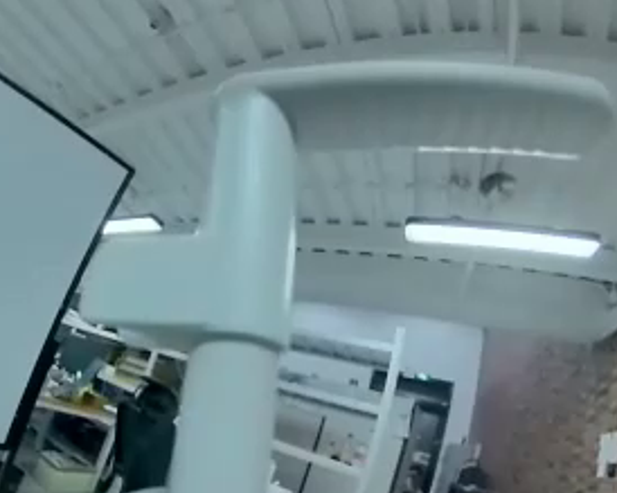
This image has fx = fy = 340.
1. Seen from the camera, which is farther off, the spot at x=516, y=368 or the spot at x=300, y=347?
the spot at x=516, y=368
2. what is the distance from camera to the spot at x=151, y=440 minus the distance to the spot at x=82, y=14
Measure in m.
-0.40 m
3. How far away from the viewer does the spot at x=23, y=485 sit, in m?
1.49 m
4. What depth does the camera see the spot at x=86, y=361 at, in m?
2.61 m
